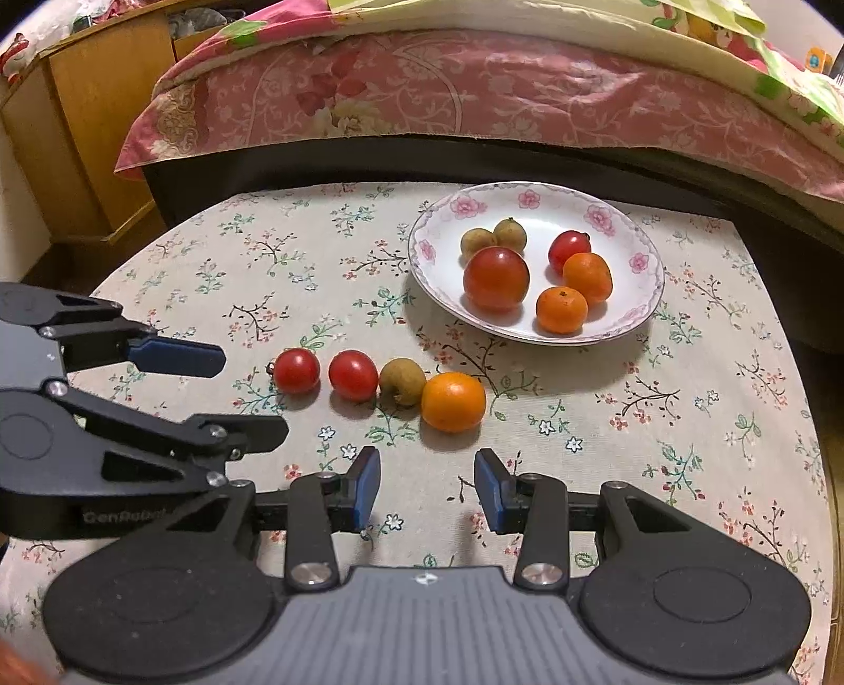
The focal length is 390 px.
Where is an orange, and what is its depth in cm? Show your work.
Pixel: (452, 398)
Edges: (421, 402), (486, 402)
Size in the image = 486 − 421 = 65 px
Real size ≈ 3.4 cm
Depth = focal length × real size ÷ size in the image = 390 × 3.4 ÷ 65 = 20.4 cm
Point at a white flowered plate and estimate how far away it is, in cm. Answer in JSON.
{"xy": [546, 210], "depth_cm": 31.2}
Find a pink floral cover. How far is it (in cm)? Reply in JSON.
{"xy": [476, 84], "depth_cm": 29.9}
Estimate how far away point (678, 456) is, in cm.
19.2
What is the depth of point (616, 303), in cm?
24.9
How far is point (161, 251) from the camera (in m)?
0.37
